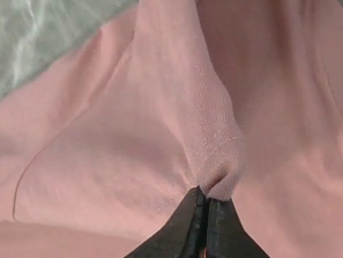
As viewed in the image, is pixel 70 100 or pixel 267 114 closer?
pixel 267 114

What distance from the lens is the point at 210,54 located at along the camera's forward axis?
0.318m

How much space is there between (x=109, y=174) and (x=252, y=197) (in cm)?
10.1

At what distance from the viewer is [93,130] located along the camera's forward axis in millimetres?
321

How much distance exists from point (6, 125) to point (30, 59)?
2.27 inches

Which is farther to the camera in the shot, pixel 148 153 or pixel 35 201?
pixel 35 201

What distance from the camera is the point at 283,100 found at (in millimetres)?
306

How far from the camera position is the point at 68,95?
356 mm

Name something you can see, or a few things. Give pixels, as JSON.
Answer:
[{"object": "cloth", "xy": [214, 162]}]

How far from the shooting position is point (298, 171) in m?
0.309

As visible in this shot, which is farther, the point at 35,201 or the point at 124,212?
the point at 35,201

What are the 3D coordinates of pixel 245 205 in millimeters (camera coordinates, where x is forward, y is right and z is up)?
(319, 53, -54)

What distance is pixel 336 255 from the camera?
1.007 ft

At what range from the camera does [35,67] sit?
37.6cm

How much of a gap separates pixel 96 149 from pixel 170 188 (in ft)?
0.219

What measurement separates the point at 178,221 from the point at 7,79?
1.025 feet

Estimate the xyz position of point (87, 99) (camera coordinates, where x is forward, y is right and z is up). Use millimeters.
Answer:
(346, -61, 22)

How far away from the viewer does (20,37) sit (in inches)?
14.81
